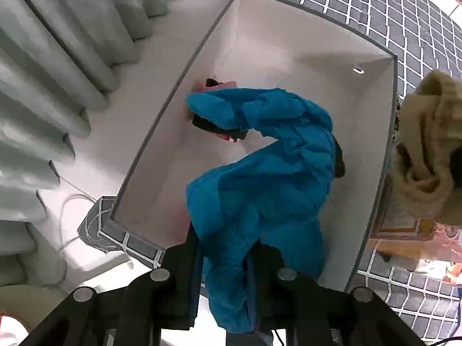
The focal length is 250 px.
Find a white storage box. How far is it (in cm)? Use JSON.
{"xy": [265, 42], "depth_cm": 31.8}
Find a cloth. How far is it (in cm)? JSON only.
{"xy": [269, 197], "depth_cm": 9.7}
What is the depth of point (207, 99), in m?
0.110
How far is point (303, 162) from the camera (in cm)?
9.6
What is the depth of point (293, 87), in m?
0.312
